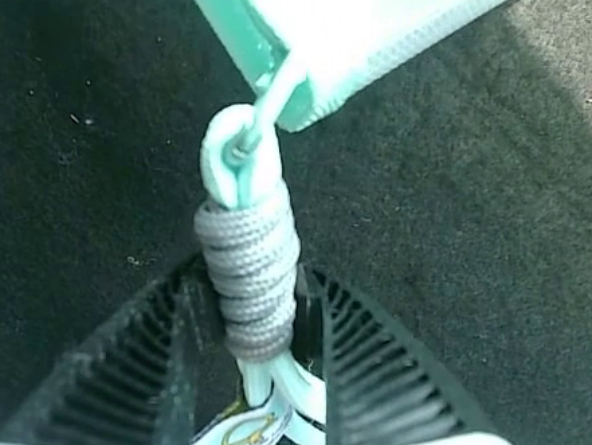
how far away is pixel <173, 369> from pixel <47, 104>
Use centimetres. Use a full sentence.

The straight-line distance between pixel <47, 104> and pixel <173, 369> is 13.8 cm.

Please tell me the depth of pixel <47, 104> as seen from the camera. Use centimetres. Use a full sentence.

The range from the camera to pixel <47, 104> is 20.7 cm.

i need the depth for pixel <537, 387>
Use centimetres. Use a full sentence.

From the viewpoint of this photo, pixel <537, 387> is 23.8 cm away.

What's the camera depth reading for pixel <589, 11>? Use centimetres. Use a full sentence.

Looking through the camera, pixel <589, 11> is about 23.1 cm away.

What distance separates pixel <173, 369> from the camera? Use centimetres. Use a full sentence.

The distance between the lens and pixel <173, 369> is 10.3 cm.

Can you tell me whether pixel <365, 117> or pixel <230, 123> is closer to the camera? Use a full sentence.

Looking at pixel <365, 117> and pixel <230, 123>, what sits nearer the lens is pixel <230, 123>.

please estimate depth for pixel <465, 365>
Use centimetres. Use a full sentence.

From the viewpoint of this photo, pixel <465, 365> is 23.3 cm away.

